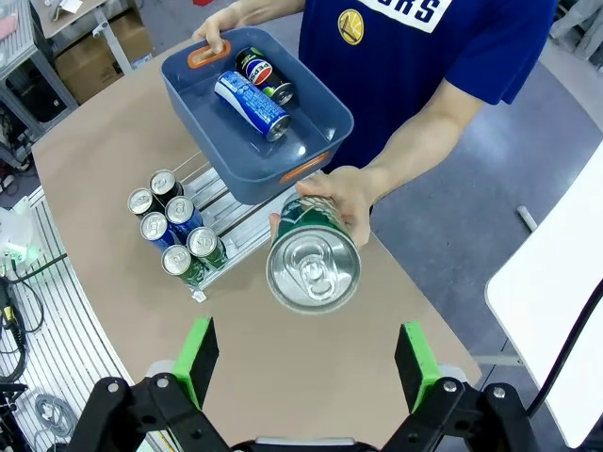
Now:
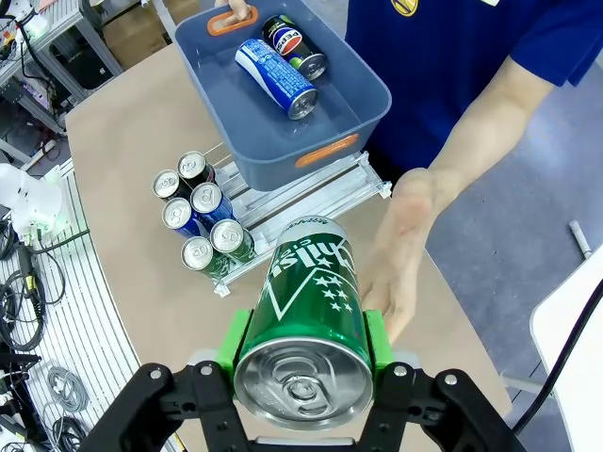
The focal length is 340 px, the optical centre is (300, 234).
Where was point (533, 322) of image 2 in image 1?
[488, 291]
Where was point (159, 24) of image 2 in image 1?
[109, 53]
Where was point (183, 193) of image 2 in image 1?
[155, 208]
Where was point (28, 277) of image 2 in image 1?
[6, 308]
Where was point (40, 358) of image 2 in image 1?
[25, 386]
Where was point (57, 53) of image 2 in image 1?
[10, 87]
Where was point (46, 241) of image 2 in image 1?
[21, 271]
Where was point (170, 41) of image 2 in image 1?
[119, 70]
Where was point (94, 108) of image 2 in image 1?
[60, 138]
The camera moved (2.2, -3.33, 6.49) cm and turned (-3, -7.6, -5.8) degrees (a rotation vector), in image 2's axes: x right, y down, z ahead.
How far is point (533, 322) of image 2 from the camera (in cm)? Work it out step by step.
In image 1: (488, 291)
Lens distortion: too large to triangulate
Estimated depth ≈ 57.5 cm
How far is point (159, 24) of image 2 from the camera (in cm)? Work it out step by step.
In image 1: (109, 53)
Lens distortion: too large to triangulate
Estimated depth ≈ 155.3 cm
